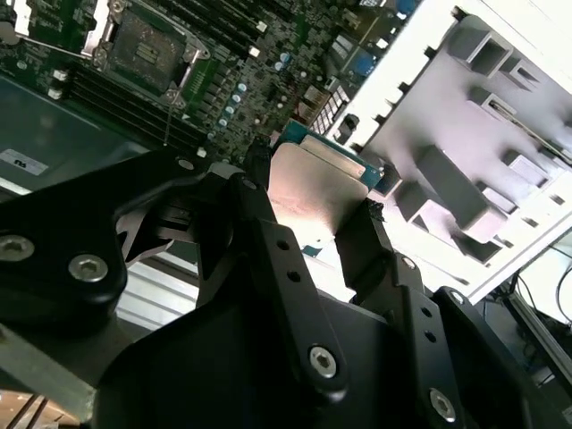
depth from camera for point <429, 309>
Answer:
9.4 centimeters
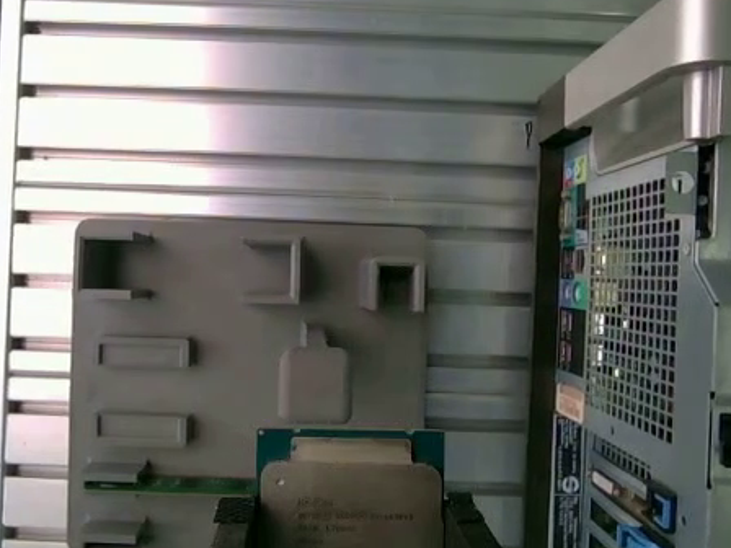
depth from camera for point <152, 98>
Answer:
39.6 centimeters
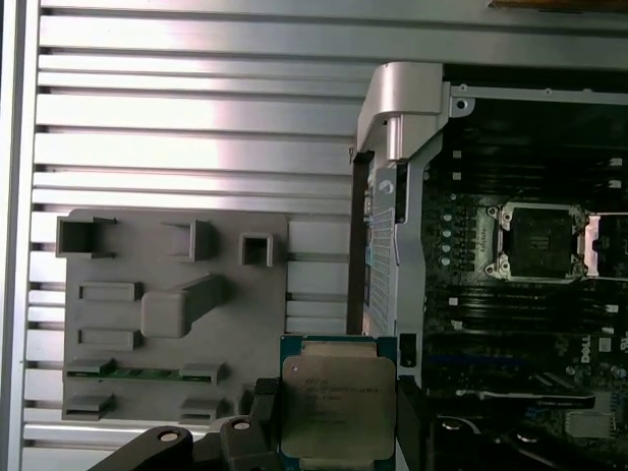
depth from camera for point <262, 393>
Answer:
13.8 centimeters
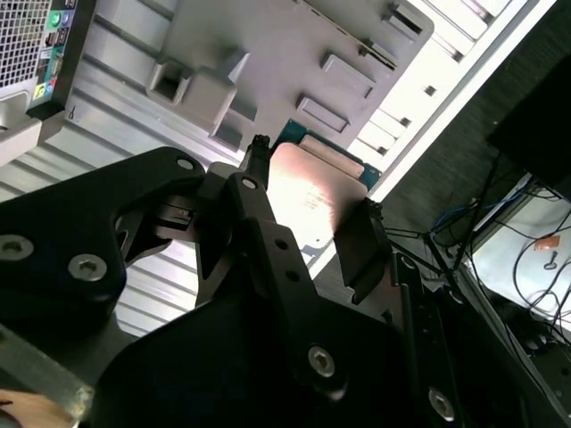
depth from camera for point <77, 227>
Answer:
7.0 centimeters
